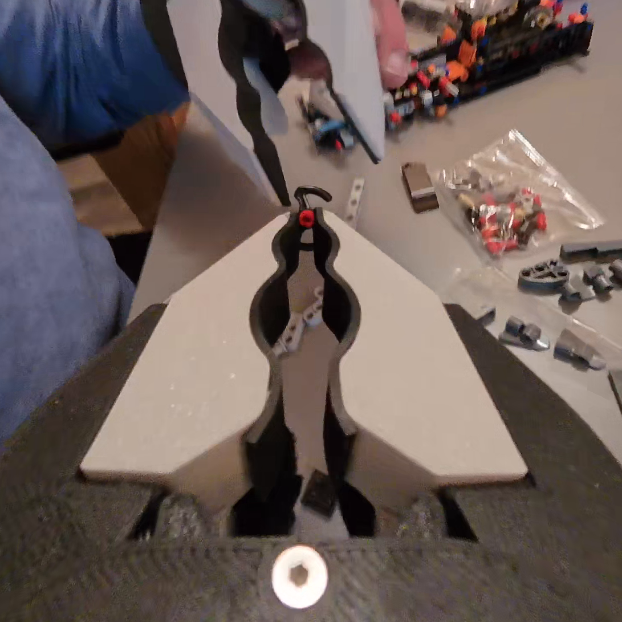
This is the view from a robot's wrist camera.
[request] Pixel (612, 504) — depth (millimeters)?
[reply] 64 mm
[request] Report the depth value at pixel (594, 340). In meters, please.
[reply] 0.233 m
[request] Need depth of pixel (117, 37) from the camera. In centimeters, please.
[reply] 35.1 cm
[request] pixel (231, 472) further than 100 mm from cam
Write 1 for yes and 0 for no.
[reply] 0
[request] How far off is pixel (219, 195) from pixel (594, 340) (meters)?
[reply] 0.294 m
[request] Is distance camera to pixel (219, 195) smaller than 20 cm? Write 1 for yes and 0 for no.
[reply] 0
